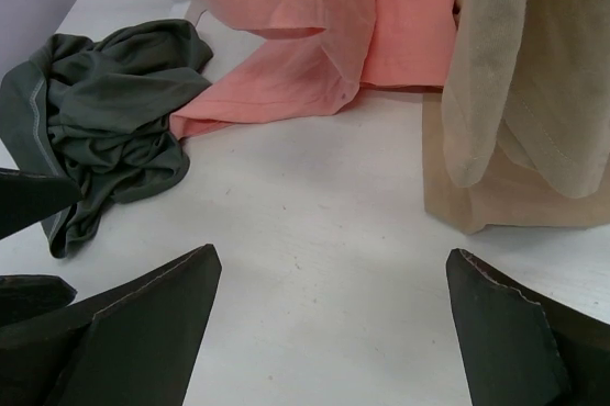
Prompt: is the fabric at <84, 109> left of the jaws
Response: yes

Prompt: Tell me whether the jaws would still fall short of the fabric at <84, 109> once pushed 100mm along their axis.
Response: yes

